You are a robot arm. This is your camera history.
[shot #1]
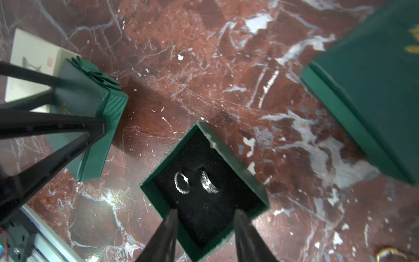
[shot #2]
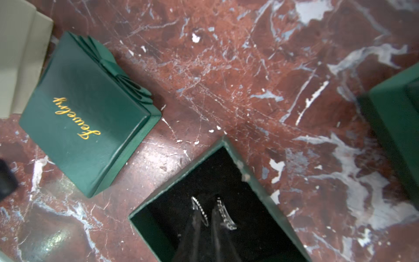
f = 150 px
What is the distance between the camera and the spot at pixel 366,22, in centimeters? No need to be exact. 9 centimetres
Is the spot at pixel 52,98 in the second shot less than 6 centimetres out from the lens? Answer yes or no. no
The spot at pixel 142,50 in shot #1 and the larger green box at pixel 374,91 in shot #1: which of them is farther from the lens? the spot at pixel 142,50 in shot #1
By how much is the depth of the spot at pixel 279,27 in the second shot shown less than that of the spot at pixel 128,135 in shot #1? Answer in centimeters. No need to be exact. 8 centimetres
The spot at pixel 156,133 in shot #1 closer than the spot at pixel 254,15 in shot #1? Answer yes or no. no
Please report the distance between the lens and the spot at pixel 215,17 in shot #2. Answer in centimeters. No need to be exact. 11 centimetres
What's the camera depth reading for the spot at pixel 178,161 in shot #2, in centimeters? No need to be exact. 12 centimetres
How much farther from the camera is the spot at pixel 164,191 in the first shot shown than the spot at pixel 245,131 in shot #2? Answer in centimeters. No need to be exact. 3 centimetres
